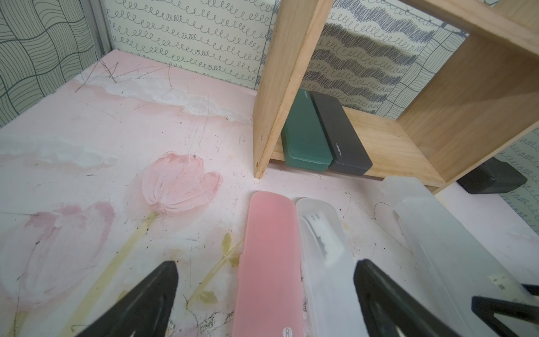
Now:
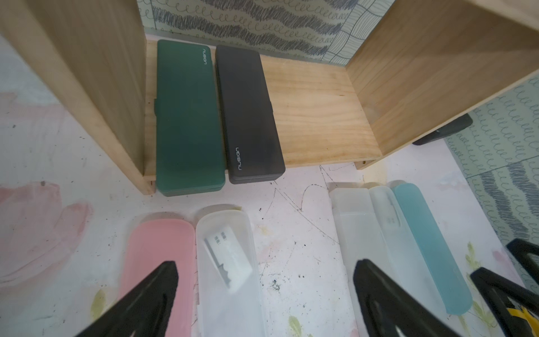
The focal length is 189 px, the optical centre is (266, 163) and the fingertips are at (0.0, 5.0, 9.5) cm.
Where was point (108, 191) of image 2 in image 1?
[232, 169]
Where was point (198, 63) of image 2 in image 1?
[302, 97]
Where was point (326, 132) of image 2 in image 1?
[392, 156]
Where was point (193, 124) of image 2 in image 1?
[306, 125]
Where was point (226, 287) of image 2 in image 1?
[323, 259]
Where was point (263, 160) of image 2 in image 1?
[355, 155]
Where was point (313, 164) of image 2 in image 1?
[387, 174]
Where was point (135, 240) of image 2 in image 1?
[255, 201]
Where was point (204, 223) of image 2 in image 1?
[302, 204]
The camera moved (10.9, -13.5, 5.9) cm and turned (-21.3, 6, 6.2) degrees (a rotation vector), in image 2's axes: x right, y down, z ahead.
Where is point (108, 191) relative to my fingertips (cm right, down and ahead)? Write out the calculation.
In image 1: (232, 169)
Lens distortion: small
Without the rotation = (232, 169) rotated by (21.3, -6, -6.2) degrees = (205, 101)
Shift in x = 205 - 108 = 97 px
Pixels from centre = 205 - 266 = -61 px
Depth = (focal length · move right - pixels from centre · move ahead) / shift = (189 · 10.9 - (-61) · 5.9) / 97 = (2060.1 - (-359.9)) / 97 = 2420 / 97 = 24.9 cm
Right of the camera ≈ -20.8 cm
Down from the camera ≈ 3.4 cm
Offset = (right, down, depth) - fingertips = (-20.8, 3.4, 24.9) - (0.0, 5.0, 9.5) = (-20.8, -1.6, 15.4) cm
Would closing now pinch that exact spot? no
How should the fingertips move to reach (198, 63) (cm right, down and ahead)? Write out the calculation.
In image 1: (302, 97)
Lens distortion: small
Without the rotation = (302, 97) rotated by (21.3, -6, -6.2) degrees = (274, 0)
Shift in x = 274 - 198 = 76 px
Pixels from centre = 274 - 266 = 8 px
Depth = (focal length · move right - pixels from centre · move ahead) / shift = (189 · 10.9 - 8 · 5.9) / 76 = (2060.1 - 47.2) / 76 = 2012.9 / 76 = 26.5 cm
Right of the camera ≈ -9.4 cm
Down from the camera ≈ -13.1 cm
Offset = (right, down, depth) - fingertips = (-9.4, -13.1, 26.5) - (0.0, 5.0, 9.5) = (-9.4, -18.1, 17.0) cm
Would closing now pinch that exact spot? no
